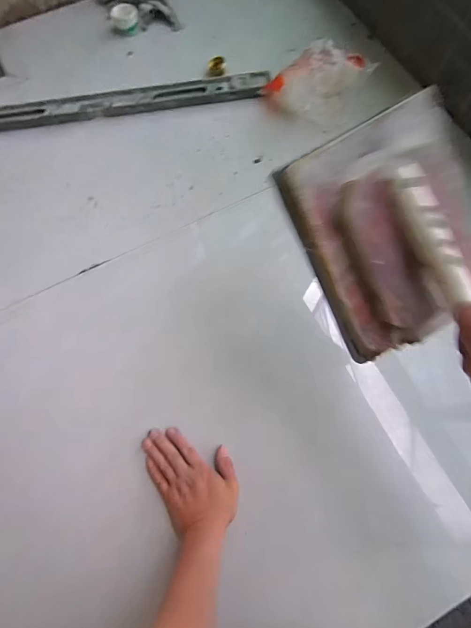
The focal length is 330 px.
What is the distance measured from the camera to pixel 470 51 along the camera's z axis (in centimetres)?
62.5

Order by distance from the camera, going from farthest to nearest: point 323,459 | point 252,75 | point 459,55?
point 252,75 > point 459,55 > point 323,459

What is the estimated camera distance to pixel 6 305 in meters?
0.633

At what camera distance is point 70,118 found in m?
0.738

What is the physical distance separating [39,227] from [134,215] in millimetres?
189

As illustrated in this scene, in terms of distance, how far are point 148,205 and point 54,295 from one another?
0.264 m

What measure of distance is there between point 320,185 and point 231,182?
456 mm

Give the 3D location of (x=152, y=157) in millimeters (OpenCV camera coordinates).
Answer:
(-181, -339, 719)

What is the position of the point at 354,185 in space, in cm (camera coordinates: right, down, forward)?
(10.1, -11.0, 28.2)

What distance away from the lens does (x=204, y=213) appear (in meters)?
0.690

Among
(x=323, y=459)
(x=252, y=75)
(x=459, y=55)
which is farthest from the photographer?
(x=252, y=75)

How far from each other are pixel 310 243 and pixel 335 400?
351 millimetres

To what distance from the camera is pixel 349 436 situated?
0.555 meters

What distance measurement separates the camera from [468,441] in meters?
0.552

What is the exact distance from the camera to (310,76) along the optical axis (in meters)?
0.657

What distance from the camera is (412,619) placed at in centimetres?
48.1

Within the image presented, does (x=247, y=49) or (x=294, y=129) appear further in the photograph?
(x=247, y=49)

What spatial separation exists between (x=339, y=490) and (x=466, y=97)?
0.797 metres

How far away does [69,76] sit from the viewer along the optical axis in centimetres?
80.4

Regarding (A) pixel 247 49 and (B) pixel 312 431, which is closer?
(B) pixel 312 431

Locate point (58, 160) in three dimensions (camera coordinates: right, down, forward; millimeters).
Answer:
(-373, -323, 697)

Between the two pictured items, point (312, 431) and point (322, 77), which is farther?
point (322, 77)

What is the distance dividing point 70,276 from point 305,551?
2.114 ft
